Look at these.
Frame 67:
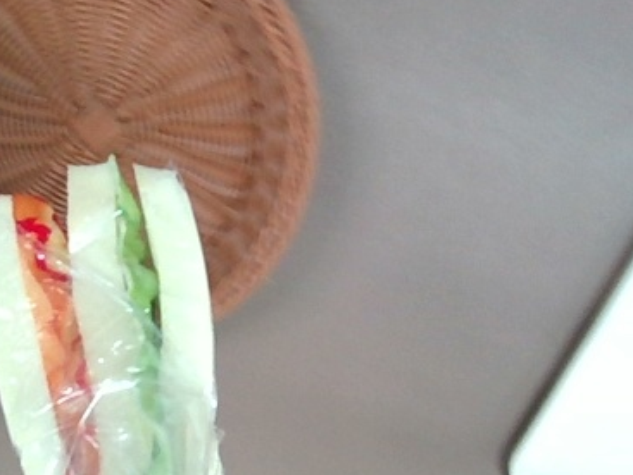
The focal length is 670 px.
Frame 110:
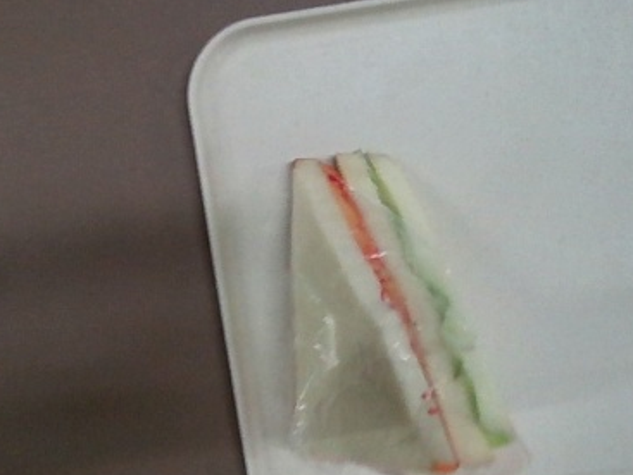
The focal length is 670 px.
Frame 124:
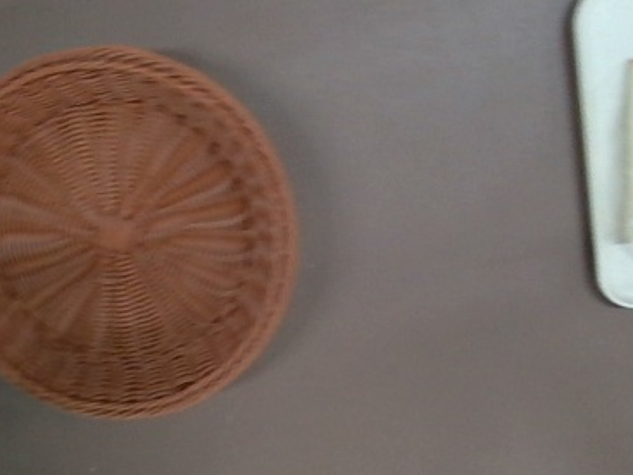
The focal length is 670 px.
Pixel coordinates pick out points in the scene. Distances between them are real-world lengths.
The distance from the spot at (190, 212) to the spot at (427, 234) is 198 millimetres.
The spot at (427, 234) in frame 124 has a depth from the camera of 576 millimetres.
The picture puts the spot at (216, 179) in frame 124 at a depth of 543 millimetres.
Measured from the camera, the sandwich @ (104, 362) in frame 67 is 124 millimetres away.
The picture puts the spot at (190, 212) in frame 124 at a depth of 547 millimetres.
